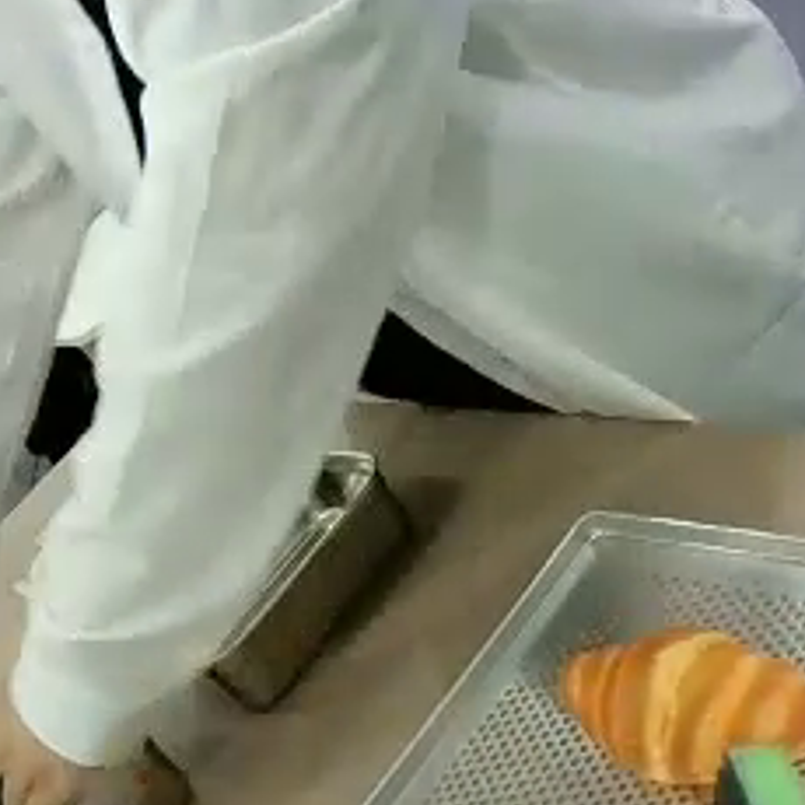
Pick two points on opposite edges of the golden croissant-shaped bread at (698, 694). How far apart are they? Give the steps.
Physical size ≈ 6.5 cm
Endpoints: (698, 631), (698, 782)
Size in pixels = 782 − 631 = 151 px
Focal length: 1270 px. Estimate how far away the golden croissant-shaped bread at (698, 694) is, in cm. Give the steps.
Distance = focal length × physical size / size in pixels = 1270 × 6.5 / 151 = 54.7 cm
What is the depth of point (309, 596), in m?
0.770
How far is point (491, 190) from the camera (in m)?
0.639
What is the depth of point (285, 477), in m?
0.544
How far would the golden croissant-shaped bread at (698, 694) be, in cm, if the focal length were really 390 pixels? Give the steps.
Distance = focal length × physical size / size in pixels = 390 × 6.5 / 151 = 16.8 cm
